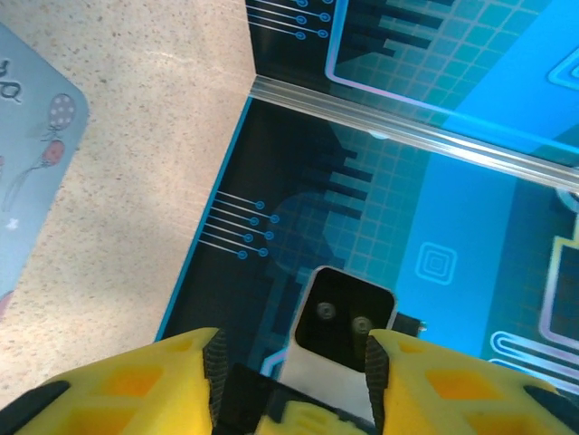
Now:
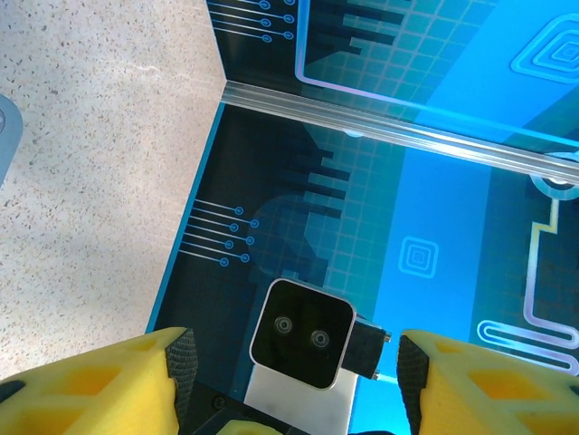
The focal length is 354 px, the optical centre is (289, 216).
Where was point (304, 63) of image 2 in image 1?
[335, 62]
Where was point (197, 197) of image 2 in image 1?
[220, 189]
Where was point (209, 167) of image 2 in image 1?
[233, 160]
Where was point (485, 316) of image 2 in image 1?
[500, 327]
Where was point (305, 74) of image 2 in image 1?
[335, 73]
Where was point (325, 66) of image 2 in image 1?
[356, 66]
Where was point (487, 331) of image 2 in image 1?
[501, 342]
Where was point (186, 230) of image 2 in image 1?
[207, 221]
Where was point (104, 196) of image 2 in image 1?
[138, 183]
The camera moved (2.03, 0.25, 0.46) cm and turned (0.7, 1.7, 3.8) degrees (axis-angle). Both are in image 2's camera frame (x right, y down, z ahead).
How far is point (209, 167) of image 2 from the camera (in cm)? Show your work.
Same point in image 1: (233, 160)
Lens distortion: small
Corrected for the turn = (233, 160) rotated by (-0.7, -1.7, -3.8) degrees = (219, 168)
Disparity in x = 219 - 209 = 10 px
Pixels from centre = 219 - 289 = -70 px
Depth = (focal length × move right - pixels from centre × move ahead) / disparity = (354 × 2.03 - (-70) × 0.46) / 10 = (718.62 - (-32.2)) / 10 = 750.82 / 10 = 75.1 cm
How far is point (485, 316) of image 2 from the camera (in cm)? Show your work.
Same point in image 1: (500, 327)
Lens distortion: small
Corrected for the turn = (500, 327) rotated by (-0.7, -1.7, -3.8) degrees = (494, 316)
Disparity in x = 494 - 485 = 9 px, too small to triangulate
Estimated depth ≈ 70.2 cm
